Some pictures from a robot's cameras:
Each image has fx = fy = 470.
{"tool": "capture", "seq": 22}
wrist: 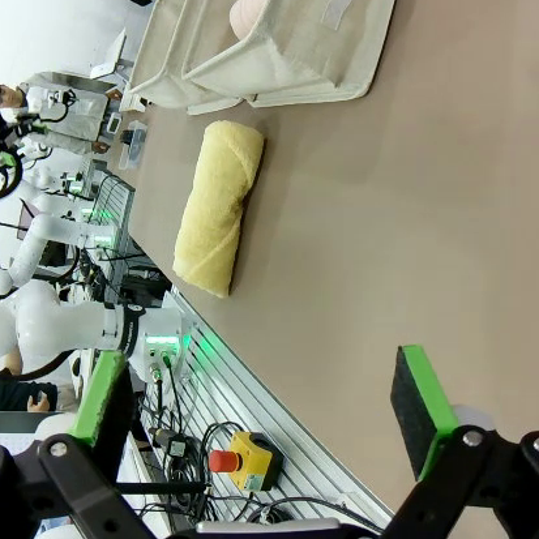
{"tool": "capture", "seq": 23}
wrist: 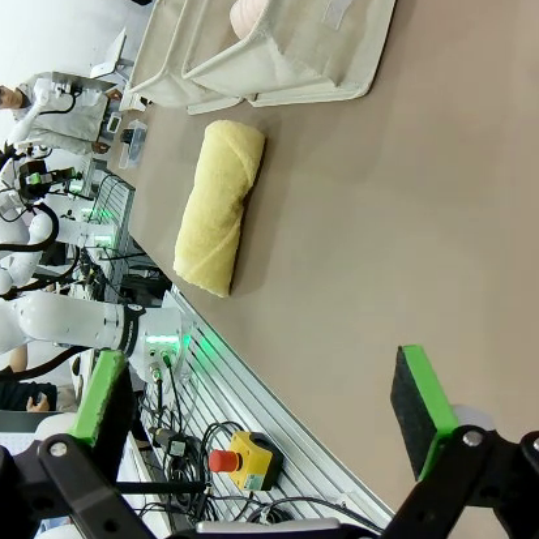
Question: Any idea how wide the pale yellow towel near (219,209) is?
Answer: 2.8 inches

